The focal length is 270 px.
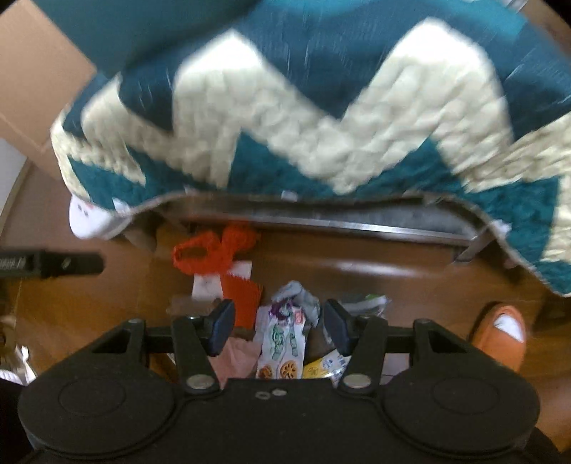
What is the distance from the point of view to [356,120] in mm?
163

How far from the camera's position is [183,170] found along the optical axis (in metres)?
0.271

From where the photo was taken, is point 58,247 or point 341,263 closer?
point 341,263

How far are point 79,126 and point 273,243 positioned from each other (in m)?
0.394

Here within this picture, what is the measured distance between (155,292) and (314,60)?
0.579 meters

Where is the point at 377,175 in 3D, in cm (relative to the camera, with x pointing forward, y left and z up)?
(22.1, -8.3, 5.8)

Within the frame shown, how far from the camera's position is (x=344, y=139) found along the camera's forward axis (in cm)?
18.3

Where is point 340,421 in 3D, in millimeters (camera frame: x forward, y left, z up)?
(44, -12, -37)

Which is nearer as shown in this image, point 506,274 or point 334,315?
point 334,315

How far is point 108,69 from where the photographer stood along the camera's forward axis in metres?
0.190

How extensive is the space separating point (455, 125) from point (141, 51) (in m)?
0.271

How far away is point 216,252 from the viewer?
0.504 m

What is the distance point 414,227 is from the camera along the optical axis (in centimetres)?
34.4

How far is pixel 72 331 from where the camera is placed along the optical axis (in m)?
0.600

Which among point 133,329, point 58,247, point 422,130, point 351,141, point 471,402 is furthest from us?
point 58,247

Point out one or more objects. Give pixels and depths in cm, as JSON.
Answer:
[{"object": "red plastic bag", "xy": [213, 247], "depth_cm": 52.2}, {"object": "white-and-green snack wrapper", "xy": [282, 341], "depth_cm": 37.9}]

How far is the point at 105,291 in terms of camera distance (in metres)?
0.606

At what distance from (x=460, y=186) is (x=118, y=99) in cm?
33.6
